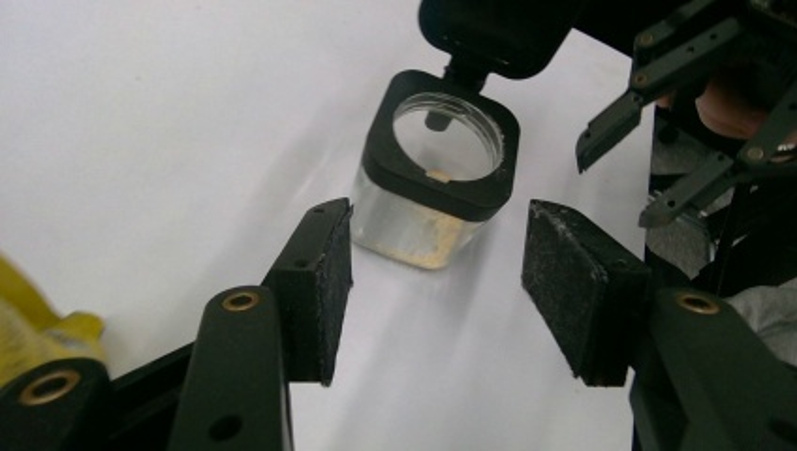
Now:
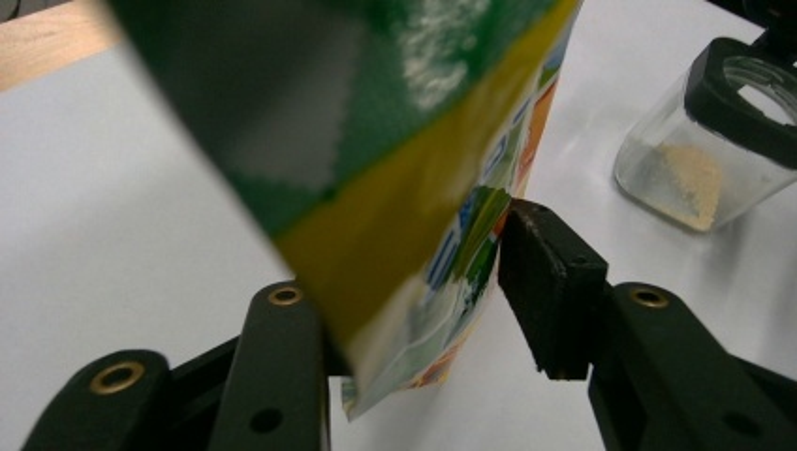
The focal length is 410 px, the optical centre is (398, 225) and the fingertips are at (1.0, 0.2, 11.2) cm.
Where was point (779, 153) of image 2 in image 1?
[452, 209]
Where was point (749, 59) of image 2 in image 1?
[436, 93]
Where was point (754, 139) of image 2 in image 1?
[430, 200]
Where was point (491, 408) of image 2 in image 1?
out of view
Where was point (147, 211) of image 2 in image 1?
out of view
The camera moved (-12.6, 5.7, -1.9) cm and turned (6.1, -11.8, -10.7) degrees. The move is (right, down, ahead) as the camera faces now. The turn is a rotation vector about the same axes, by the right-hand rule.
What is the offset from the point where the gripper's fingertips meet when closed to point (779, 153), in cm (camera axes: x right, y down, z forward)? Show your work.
Same point in image 1: (452, 209)
Lens distortion: small
With the camera's turn undone = (452, 209) rotated by (-6.1, 11.8, 10.7) degrees = (539, 272)
Parallax in x = 539 - 779 = -240 px
Pixels from centre = 539 - 398 = 141 px
Depth = (focal length * move right - pixels from centre * move ahead) / parallax = (410 * (-12.6) - 141 * (-1.9)) / (-240) = (-5166 - (-267.9)) / (-240) = -4898.1 / (-240) = 20.4 cm
Right of the camera ~ 19.2 cm
Down from the camera ~ -3.7 cm
Offset = (right, down, depth) - fingertips = (19.2, -3.7, 20.4) - (1.0, 0.2, 11.2) = (18.2, -3.9, 9.2) cm
Between the fingers? no
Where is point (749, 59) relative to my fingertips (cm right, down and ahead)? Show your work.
Same point in image 1: (436, 93)
Lens distortion: small
With the camera's turn undone = (436, 93) rotated by (-6.1, 11.8, 10.7) degrees = (542, 152)
Parallax in x = 542 - 749 = -207 px
Pixels from centre = 542 - 398 = 144 px
Depth = (focal length * move right - pixels from centre * move ahead) / parallax = (410 * (-12.6) - 144 * (-1.9)) / (-207) = (-5166 - (-273.6)) / (-207) = -4892.4 / (-207) = 23.6 cm
Right of the camera ~ 20.4 cm
Down from the camera ~ -9.8 cm
Offset = (right, down, depth) - fingertips = (20.4, -9.8, 23.6) - (1.0, 0.2, 11.2) = (19.4, -10.0, 12.4) cm
Between the fingers? no
